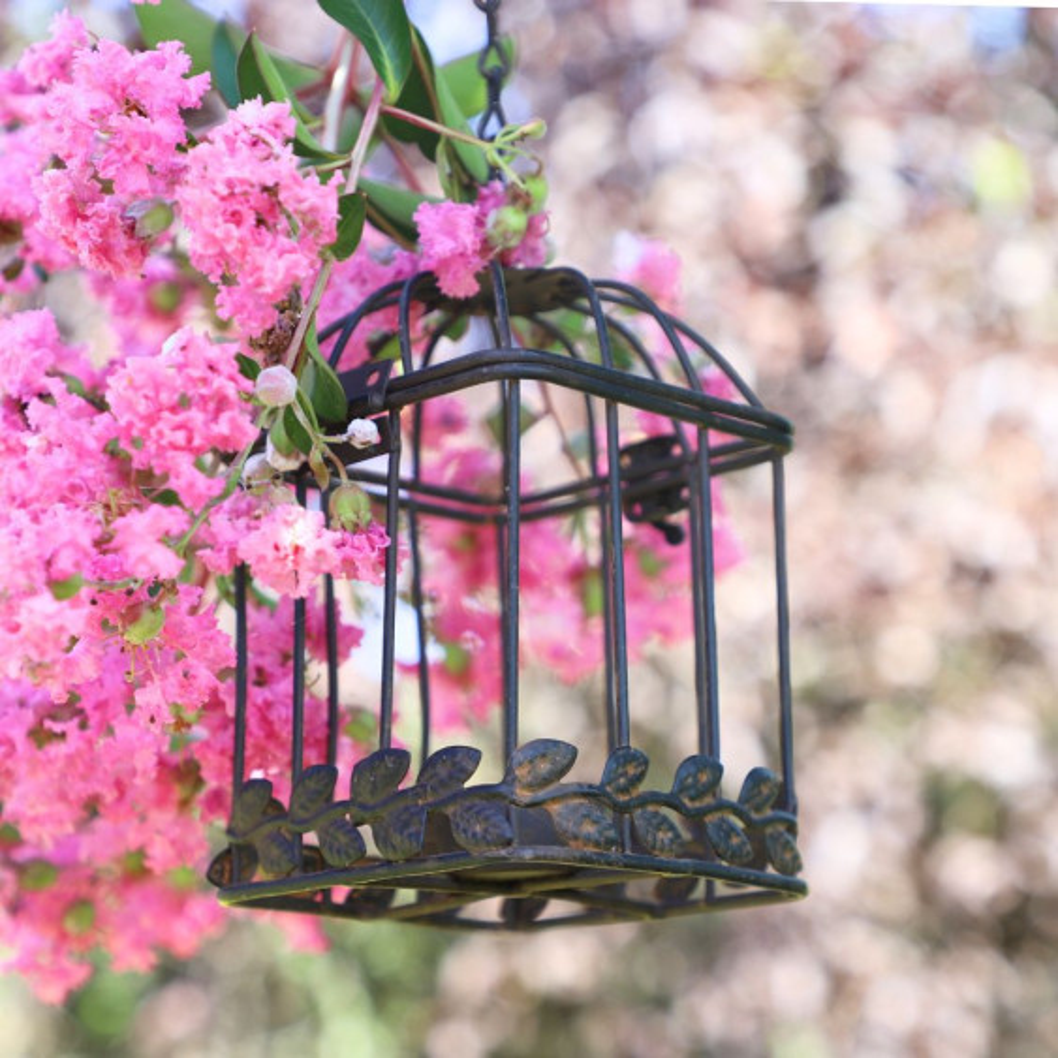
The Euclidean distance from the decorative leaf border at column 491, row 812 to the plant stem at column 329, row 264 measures 14.6 centimetres.
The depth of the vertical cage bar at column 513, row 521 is 61.1 centimetres.
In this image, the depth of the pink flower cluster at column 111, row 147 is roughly 61.6 centimetres.
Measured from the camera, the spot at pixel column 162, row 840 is 72.9 centimetres away.
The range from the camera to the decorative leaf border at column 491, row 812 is 58.5 centimetres.
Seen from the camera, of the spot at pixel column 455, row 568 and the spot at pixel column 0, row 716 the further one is the spot at pixel column 455, row 568.
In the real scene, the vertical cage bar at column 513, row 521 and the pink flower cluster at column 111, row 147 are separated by 13.7 centimetres, point to point.
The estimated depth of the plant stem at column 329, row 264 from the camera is 62.6 centimetres.
